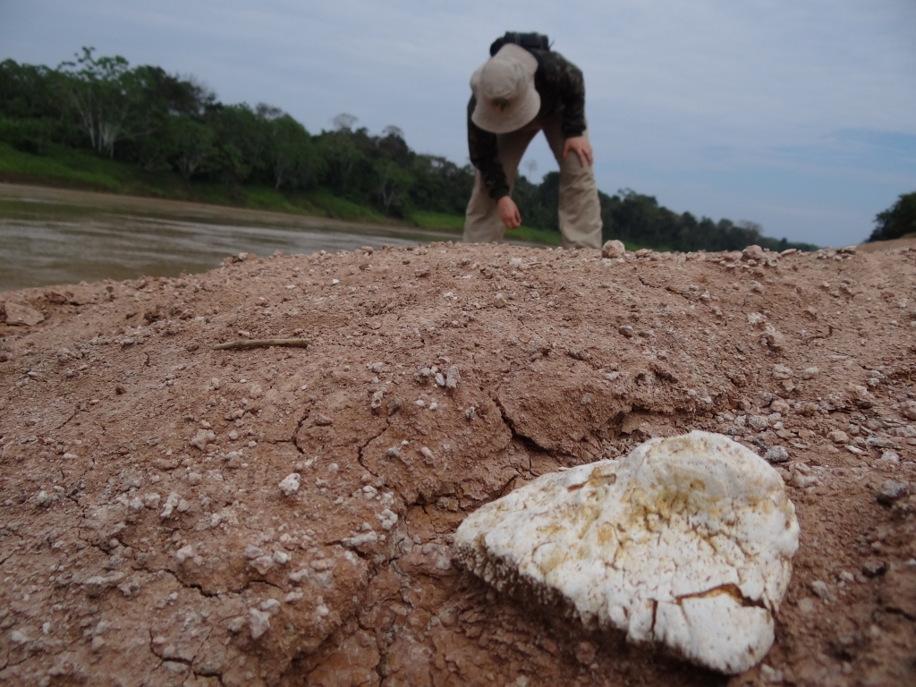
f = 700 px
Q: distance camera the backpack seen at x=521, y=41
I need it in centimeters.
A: around 245.0 cm
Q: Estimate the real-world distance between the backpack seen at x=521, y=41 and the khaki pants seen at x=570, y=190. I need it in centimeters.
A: around 53.9 cm
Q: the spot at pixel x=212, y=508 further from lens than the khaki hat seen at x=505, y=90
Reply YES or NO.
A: NO
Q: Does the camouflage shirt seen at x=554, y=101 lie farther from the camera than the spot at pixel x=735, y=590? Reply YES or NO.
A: YES
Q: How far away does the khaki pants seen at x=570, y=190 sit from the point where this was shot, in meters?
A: around 2.567 m
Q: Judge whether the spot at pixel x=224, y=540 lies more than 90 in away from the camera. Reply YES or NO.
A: NO
